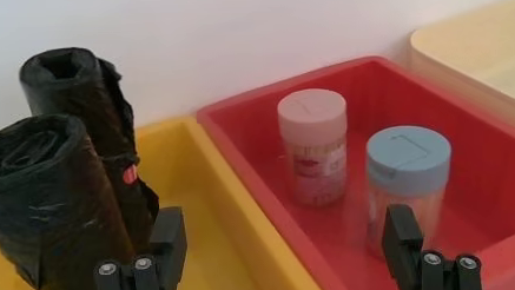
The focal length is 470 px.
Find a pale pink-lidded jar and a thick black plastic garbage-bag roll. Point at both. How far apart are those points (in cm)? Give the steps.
Pale pink-lidded jar: pixel (312, 122), depth ≈ 32.1 cm
Thick black plastic garbage-bag roll: pixel (45, 204), depth ≈ 16.4 cm
Offset in the image plane ≈ 11.9 cm
Depth offset = 32.1 − 16.4 = 15.7 cm
Total distance = √(offset in the image plane² + depth offset²) = √(11.9² + 15.7²) = 19.7 cm
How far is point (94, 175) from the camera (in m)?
0.181
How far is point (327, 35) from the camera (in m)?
0.412
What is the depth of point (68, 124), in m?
0.182
